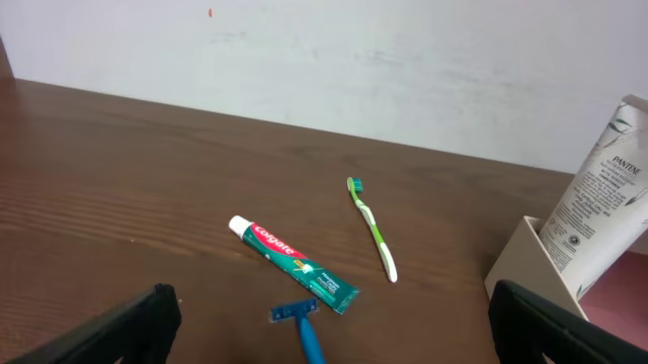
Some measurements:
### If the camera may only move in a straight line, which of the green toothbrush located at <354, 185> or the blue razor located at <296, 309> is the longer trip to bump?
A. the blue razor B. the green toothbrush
B

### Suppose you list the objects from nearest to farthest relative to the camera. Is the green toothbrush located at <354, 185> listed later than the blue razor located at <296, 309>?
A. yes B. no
A

